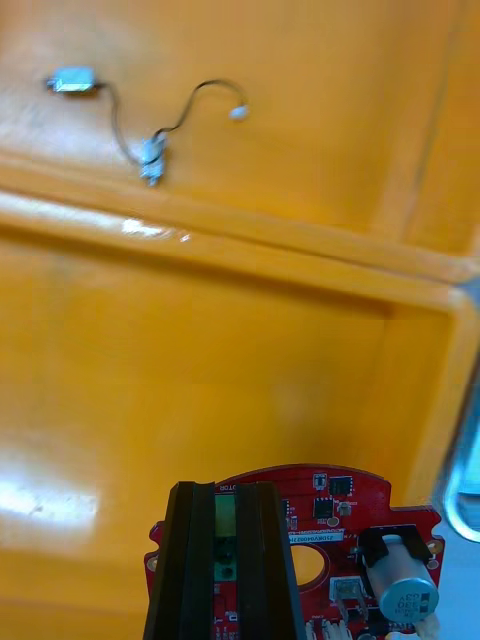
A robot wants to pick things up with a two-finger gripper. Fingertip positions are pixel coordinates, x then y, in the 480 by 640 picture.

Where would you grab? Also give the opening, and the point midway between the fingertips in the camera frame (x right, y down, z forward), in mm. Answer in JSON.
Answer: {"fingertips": [[70, 53], [75, 113]], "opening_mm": 34, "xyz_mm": [-95, -136, 234]}

